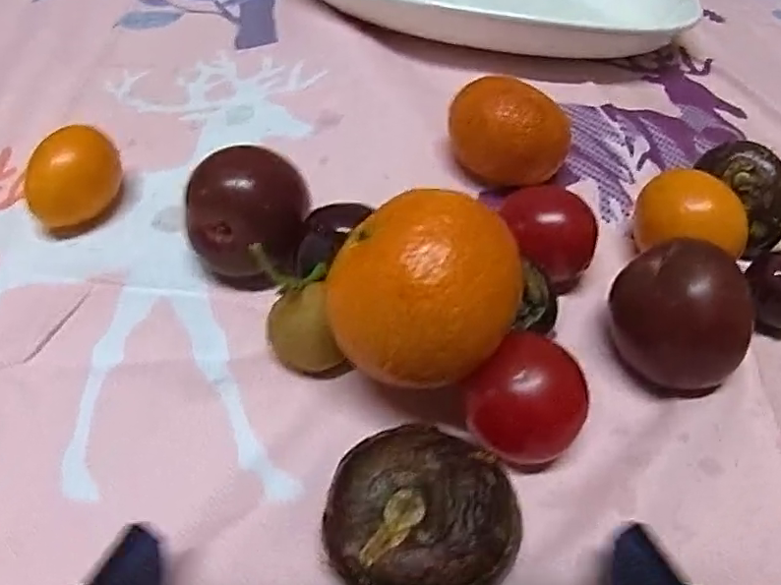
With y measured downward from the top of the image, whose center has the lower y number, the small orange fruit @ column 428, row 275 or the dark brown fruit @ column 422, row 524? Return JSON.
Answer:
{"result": "the small orange fruit"}
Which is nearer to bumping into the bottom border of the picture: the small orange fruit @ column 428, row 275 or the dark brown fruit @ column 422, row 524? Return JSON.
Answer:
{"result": "the dark brown fruit"}
